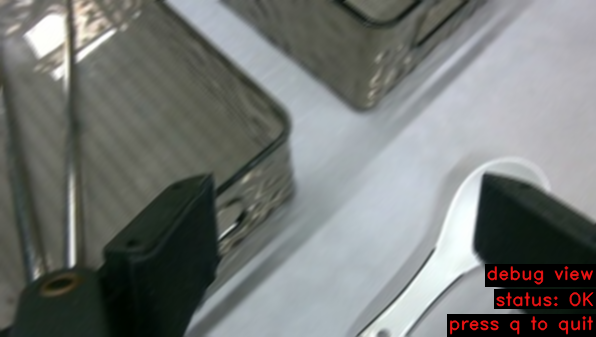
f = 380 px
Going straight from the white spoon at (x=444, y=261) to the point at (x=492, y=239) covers twelve centimetres.
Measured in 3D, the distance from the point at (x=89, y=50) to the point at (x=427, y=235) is twenty-five centimetres.
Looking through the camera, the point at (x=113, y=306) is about six centimetres away.
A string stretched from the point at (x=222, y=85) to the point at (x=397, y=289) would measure fourteen centimetres.
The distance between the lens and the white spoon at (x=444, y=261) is nineteen centimetres.
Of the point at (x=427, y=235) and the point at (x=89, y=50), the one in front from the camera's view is the point at (x=427, y=235).
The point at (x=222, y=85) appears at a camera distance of nineteen centimetres.
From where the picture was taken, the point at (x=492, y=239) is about nine centimetres away.
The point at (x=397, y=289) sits nineteen centimetres from the camera.
